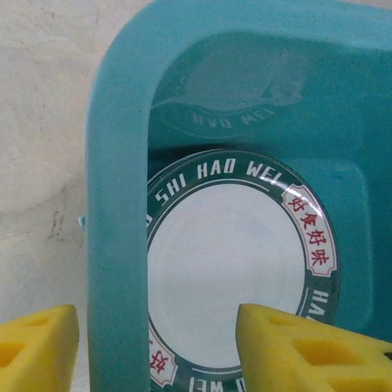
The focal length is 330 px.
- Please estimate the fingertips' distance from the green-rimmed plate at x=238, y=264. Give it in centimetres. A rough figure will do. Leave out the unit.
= 17
